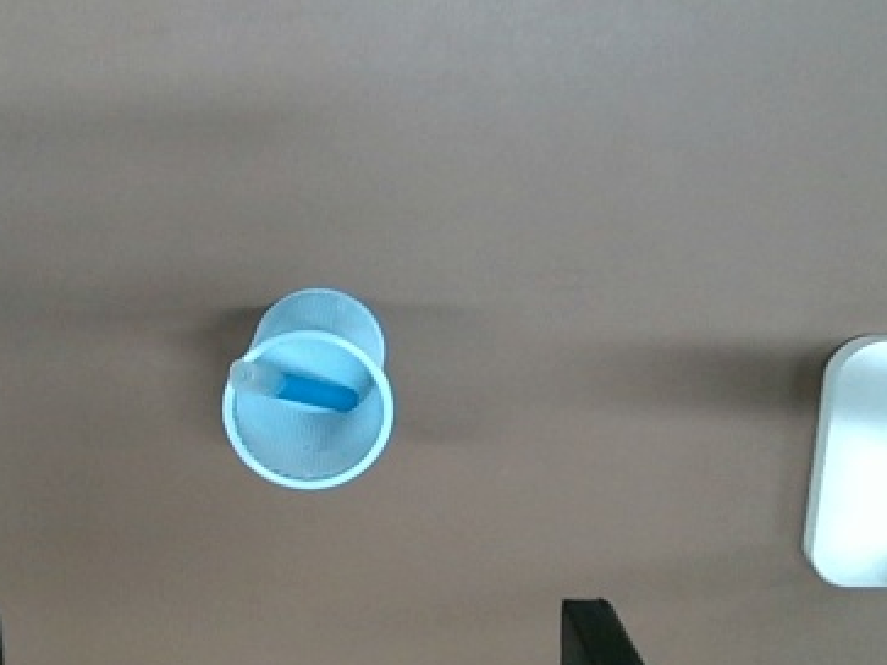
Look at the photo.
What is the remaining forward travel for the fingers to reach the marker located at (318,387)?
41.5 cm

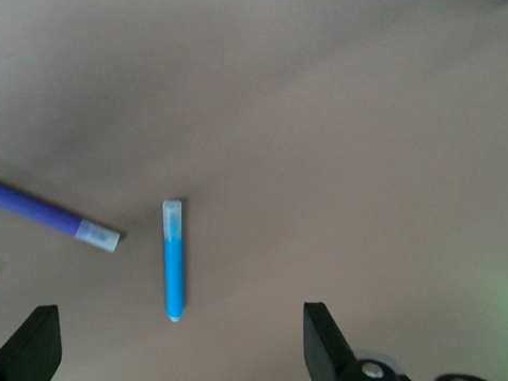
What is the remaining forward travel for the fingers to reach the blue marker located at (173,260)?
19.8 cm

